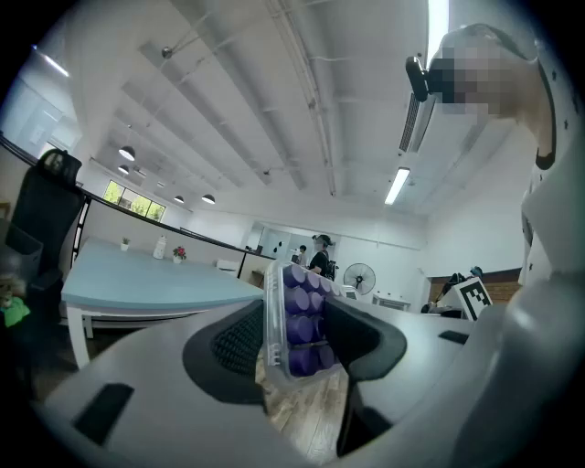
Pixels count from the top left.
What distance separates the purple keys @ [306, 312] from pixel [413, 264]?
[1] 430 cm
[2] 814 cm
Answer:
1
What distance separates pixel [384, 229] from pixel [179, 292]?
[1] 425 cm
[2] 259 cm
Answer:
1
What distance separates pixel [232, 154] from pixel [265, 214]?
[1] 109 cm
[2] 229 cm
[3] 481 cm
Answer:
2
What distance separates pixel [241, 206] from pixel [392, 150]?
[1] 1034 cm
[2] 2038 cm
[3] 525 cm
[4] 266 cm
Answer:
3
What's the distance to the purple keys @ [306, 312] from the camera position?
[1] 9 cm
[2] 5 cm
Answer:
1
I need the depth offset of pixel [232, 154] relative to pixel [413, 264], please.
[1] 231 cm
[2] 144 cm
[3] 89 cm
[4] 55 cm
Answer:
3
